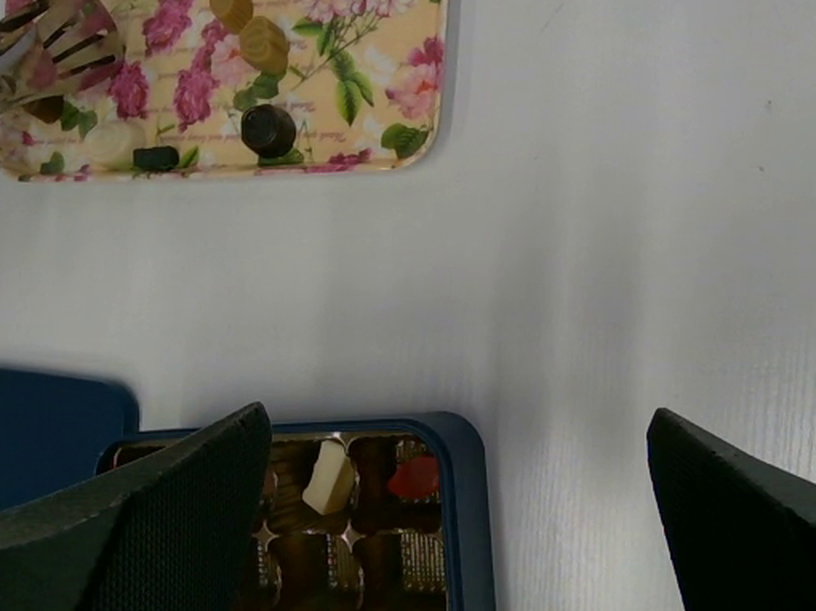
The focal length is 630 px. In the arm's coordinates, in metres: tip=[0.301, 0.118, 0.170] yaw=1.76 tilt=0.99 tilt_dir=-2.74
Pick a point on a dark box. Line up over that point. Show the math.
Dark box: at (469, 605)
Spot straight below the gripper: (561, 413)
Error right in the picture ≈ -0.031 m
Error up in the picture ≈ -0.079 m
Picture right, in the arm's axes = (cos(yaw), sin(yaw)) = (cos(1.76), sin(1.76)) = (-0.188, 0.982)
Picture up, in the arm's axes = (-sin(yaw), cos(yaw)) = (-0.982, -0.188)
Move = error right × picture right + error up × picture up = -0.031 × (-0.188, 0.982) + (-0.079) × (-0.982, -0.188) = (0.083, -0.016) m
New position = tip + move = (0.301, 0.118) + (0.083, -0.016) = (0.384, 0.102) m
Length of the move = √(0.083² + (-0.016)²) = 0.085 m
Lined up before the move (within 0.02 m)? 0.085 ≥ 0.02, so no
